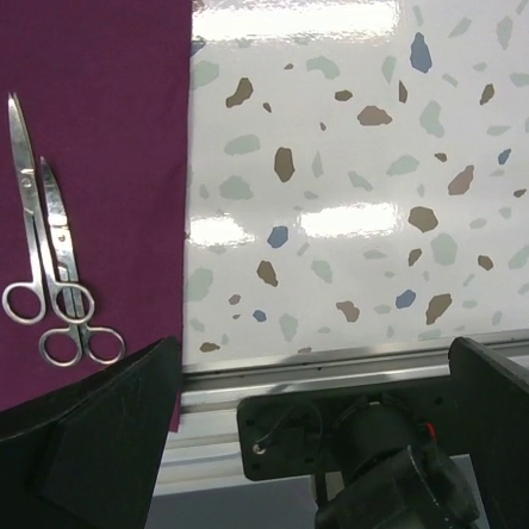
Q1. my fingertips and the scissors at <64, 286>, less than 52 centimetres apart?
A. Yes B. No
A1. A.

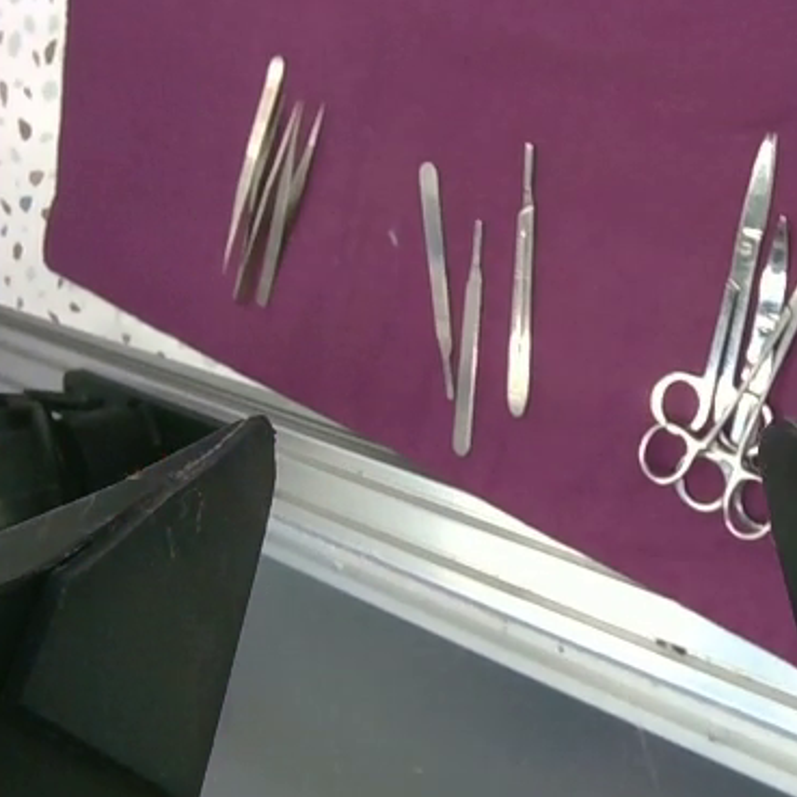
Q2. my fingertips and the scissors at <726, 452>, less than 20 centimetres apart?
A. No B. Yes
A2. A.

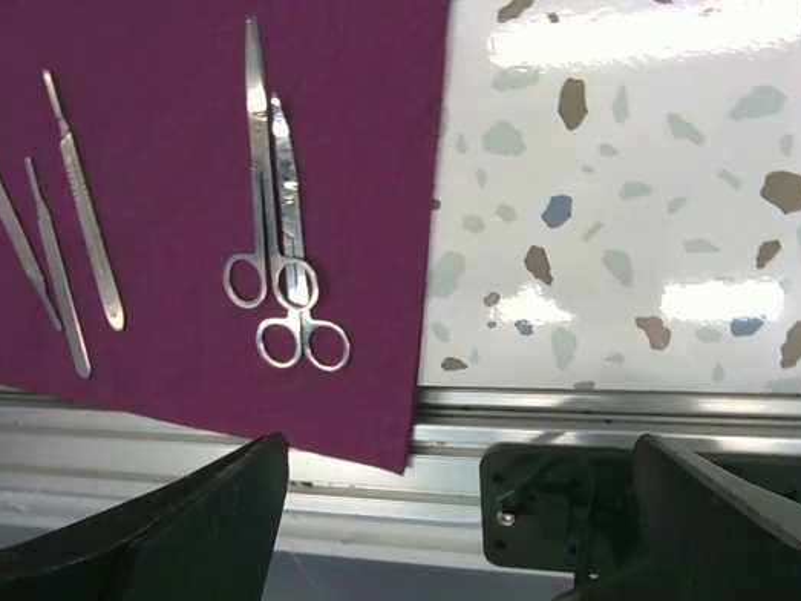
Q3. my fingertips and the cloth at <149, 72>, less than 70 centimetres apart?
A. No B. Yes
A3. B.

